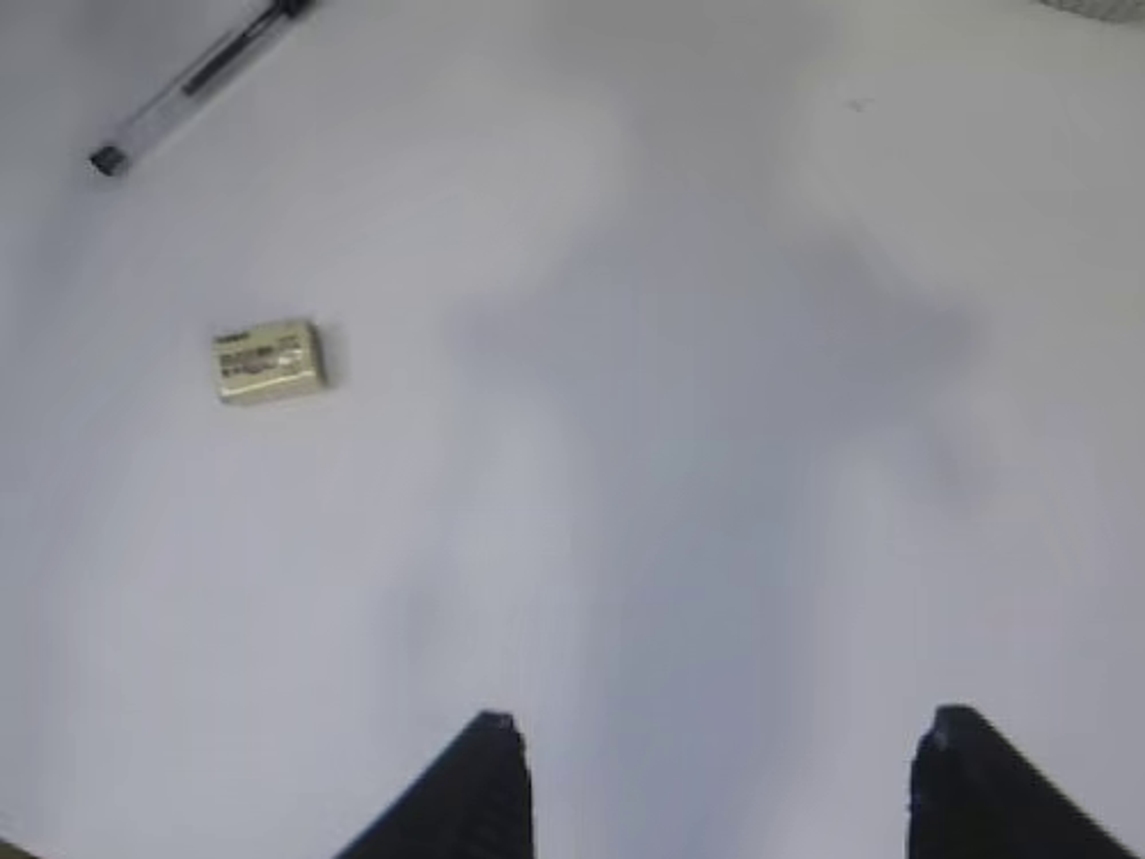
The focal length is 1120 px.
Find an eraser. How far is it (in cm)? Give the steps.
Pixel: (271, 358)
Endpoints: (214, 371), (322, 352)
Apparent size = sqrt((322 - 214)^2 + (371 - 352)^2) = 110 px
True size ≈ 3.5 cm
Distance from the camera = focal length * true size / apparent size = 1120 * 3.5 / 110 = 35.6 cm
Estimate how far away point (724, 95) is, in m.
0.384
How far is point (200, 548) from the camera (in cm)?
37.5
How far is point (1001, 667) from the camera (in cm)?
35.7
